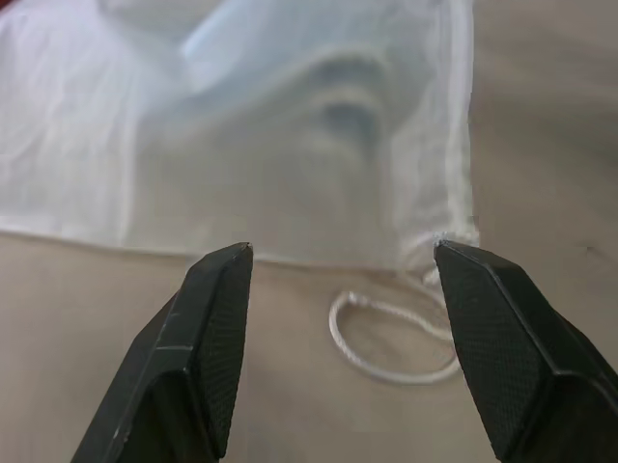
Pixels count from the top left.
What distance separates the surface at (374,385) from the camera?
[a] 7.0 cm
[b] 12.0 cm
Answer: [b] 12.0 cm
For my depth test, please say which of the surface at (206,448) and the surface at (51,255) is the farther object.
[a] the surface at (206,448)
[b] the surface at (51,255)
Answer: [b] the surface at (51,255)
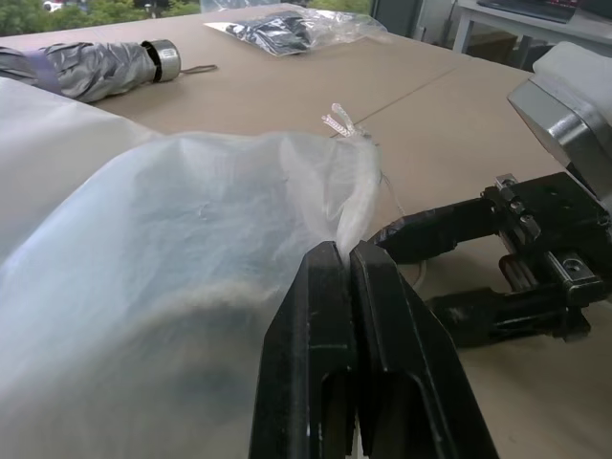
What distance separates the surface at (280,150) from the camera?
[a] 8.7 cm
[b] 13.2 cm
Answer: [b] 13.2 cm
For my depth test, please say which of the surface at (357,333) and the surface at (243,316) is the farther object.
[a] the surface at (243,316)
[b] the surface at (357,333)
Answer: [a] the surface at (243,316)
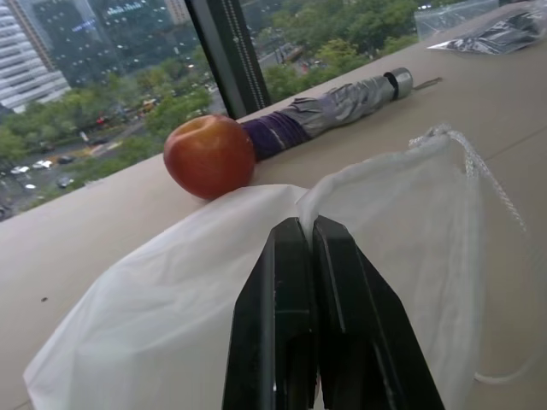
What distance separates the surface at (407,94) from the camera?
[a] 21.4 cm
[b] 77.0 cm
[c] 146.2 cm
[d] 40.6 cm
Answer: [d] 40.6 cm
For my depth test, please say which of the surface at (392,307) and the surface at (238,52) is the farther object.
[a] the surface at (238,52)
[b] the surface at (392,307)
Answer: [a] the surface at (238,52)
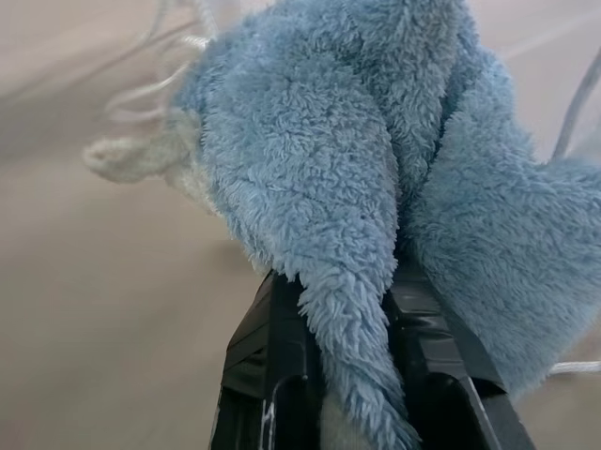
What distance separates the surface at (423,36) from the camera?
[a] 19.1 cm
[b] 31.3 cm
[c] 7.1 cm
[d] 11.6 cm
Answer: [c] 7.1 cm
